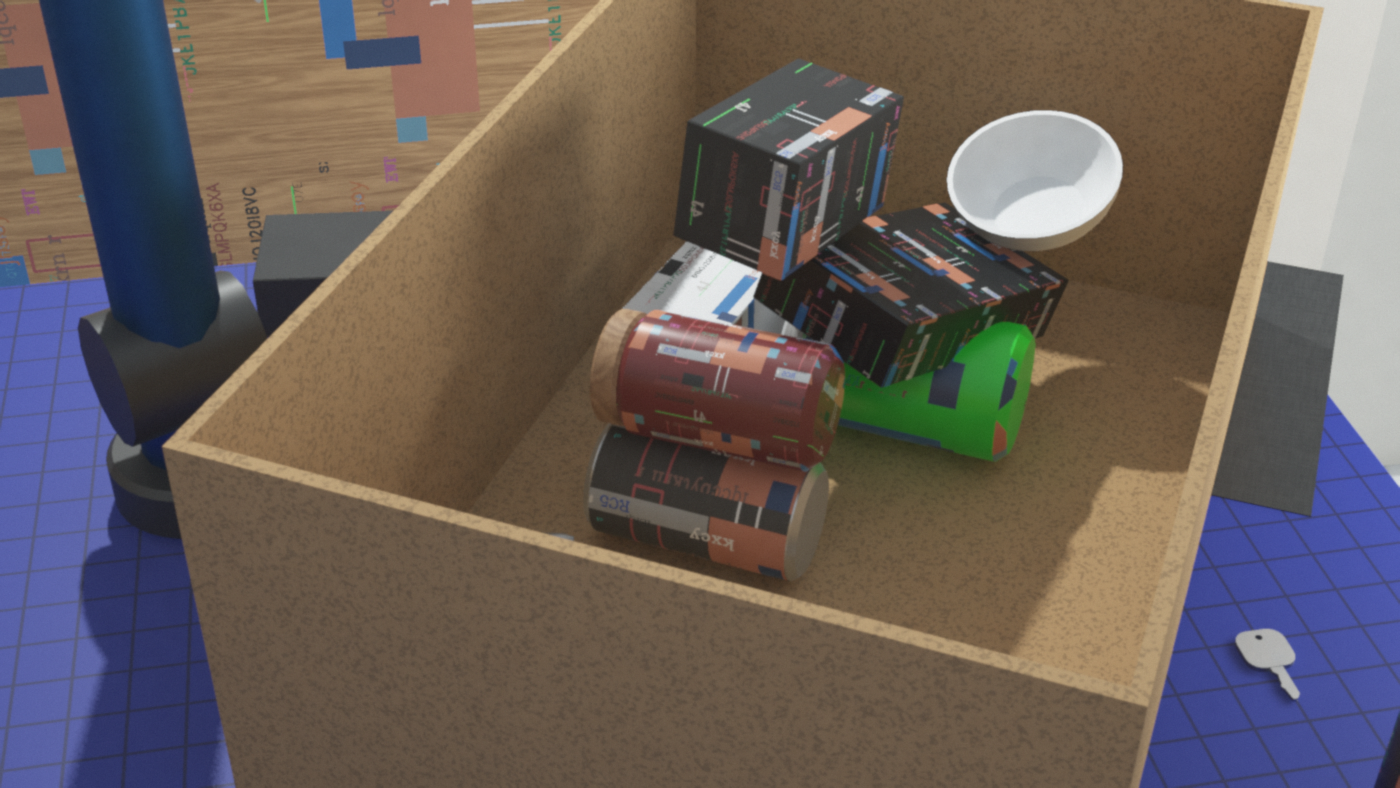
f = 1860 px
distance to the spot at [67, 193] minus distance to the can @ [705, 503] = 589 mm
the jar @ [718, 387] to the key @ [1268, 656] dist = 320 mm
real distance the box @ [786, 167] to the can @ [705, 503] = 182 mm
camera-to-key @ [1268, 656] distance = 969 mm
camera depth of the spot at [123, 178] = 925 mm
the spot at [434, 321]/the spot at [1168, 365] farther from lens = the spot at [1168, 365]
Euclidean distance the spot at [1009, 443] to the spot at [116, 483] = 508 mm
